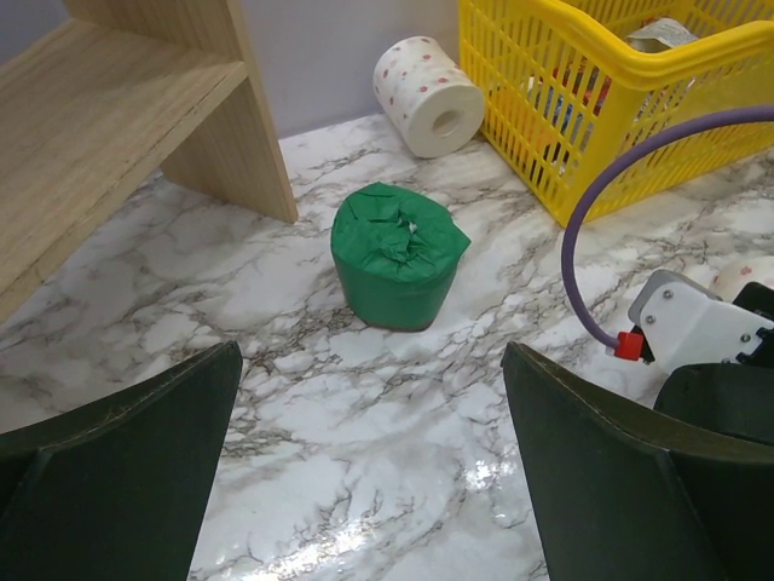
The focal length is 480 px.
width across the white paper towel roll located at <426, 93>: 4.0 inches
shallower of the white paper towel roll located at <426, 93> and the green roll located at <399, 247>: the green roll
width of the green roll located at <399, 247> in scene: 4.7 inches
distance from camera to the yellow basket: 17.4 inches
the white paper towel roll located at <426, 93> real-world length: 6.0 inches
